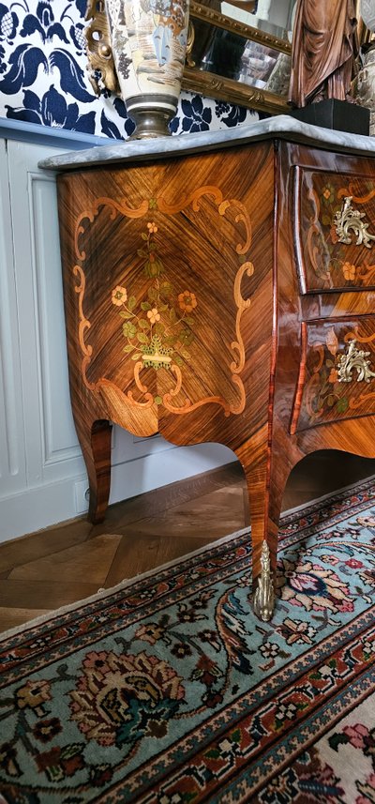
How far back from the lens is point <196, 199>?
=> 1.39 metres
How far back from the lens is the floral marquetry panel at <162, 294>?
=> 1.49 metres
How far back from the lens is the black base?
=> 1.59 metres
